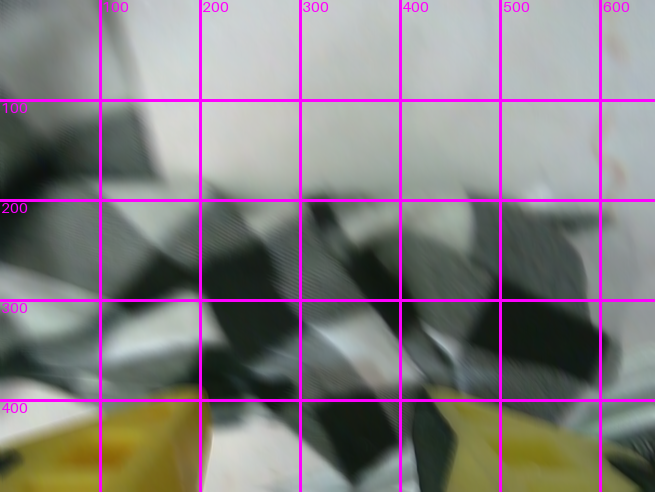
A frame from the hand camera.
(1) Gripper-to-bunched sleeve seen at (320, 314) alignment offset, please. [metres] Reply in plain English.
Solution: Go 0.002 m to the right and 0.002 m up.
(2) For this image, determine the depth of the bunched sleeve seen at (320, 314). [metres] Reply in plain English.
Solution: Approximately 0.125 m.
